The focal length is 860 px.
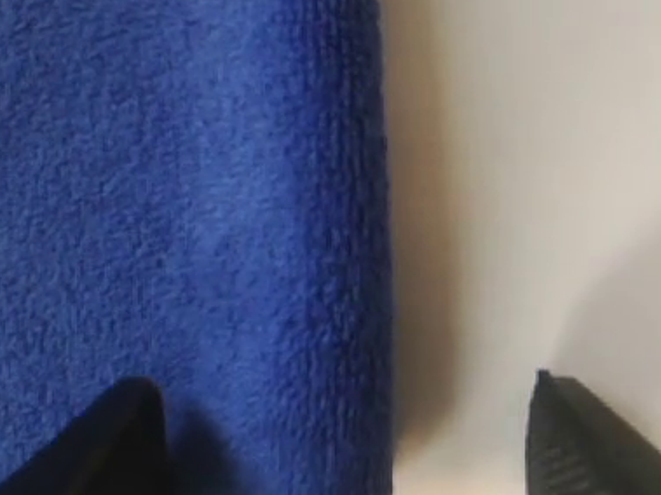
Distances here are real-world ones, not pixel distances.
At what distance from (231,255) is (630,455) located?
0.054 metres

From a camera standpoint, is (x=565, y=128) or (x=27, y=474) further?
(x=565, y=128)

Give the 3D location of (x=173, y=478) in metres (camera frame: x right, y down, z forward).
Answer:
(-0.022, 0.032, 0.121)

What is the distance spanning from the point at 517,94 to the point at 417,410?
1.89 inches

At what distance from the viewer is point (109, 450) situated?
9.7 centimetres

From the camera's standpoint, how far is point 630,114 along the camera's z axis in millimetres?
114

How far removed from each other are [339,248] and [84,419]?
3.7 centimetres

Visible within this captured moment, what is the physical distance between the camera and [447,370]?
126 millimetres

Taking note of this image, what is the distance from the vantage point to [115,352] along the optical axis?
0.403ft

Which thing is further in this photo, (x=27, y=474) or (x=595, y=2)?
(x=595, y=2)

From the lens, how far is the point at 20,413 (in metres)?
0.126

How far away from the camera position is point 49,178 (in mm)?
121

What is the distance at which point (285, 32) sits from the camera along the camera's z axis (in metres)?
0.104

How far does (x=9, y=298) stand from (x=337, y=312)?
5.0cm

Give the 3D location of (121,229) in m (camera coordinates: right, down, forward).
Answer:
(-0.029, -0.003, 0.120)

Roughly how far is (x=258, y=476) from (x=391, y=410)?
19 millimetres

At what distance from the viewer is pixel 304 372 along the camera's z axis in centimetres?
10.9

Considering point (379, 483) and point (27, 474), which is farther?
point (379, 483)

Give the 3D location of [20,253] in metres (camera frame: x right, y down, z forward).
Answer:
(-0.044, 0.001, 0.123)

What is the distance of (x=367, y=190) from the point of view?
107 millimetres

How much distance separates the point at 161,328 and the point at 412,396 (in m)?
0.038
